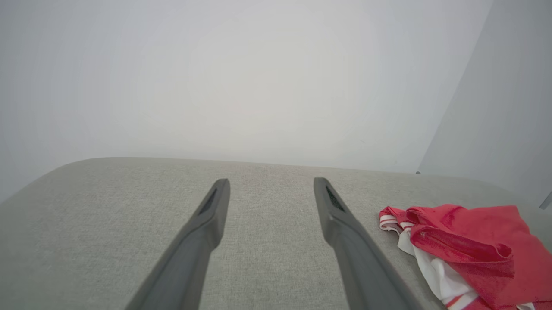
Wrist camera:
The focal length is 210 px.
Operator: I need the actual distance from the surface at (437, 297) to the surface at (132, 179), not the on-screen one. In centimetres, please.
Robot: 45.4 cm.
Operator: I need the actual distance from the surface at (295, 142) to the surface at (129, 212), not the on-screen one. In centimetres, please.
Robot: 45.6 cm.
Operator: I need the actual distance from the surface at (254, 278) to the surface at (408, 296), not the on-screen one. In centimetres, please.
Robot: 19.7 cm.
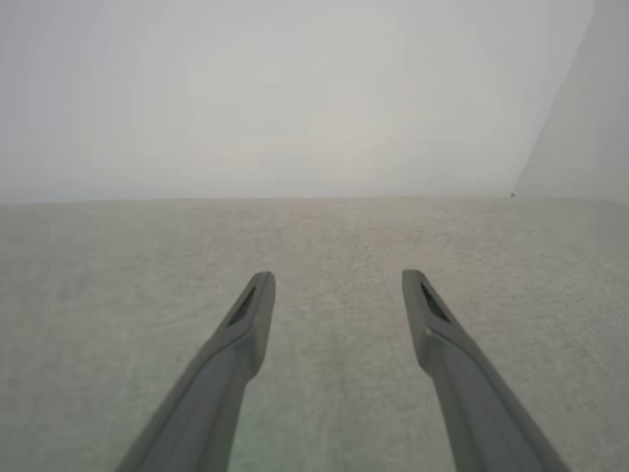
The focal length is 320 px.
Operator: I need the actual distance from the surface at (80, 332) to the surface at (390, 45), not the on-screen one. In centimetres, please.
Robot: 47.2 cm.
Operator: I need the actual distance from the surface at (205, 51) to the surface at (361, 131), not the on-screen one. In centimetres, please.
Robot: 23.9 cm.
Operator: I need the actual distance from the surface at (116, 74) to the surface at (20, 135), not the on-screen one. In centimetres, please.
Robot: 13.6 cm.
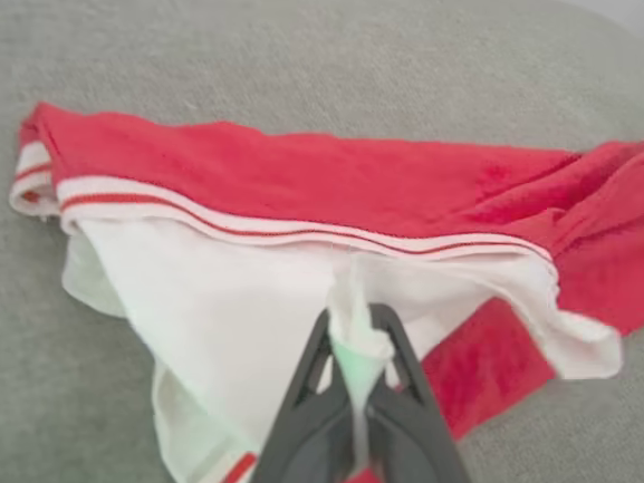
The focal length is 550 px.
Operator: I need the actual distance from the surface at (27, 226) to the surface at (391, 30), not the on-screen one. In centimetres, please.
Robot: 26.8 cm.
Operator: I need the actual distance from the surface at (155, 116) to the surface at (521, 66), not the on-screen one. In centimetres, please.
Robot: 29.4 cm.
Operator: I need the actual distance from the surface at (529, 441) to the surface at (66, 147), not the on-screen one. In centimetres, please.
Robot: 21.2 cm.
